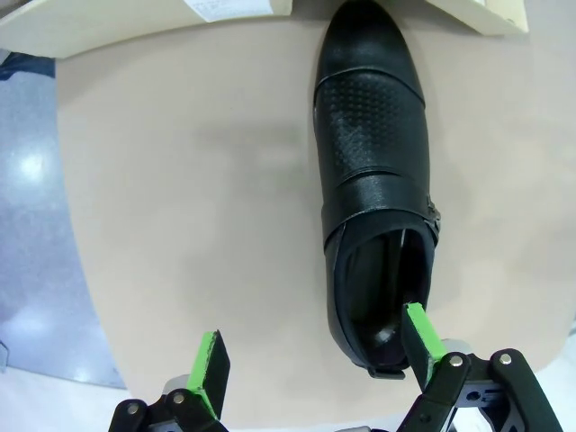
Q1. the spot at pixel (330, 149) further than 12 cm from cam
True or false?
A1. True.

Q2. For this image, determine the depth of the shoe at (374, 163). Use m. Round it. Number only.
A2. 0.19

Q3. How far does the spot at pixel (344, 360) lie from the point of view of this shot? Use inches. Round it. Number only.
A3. 13

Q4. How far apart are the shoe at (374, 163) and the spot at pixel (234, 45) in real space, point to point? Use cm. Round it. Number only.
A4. 15

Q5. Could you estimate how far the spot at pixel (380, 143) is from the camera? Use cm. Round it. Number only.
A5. 19

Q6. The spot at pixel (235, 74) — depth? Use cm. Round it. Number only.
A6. 23

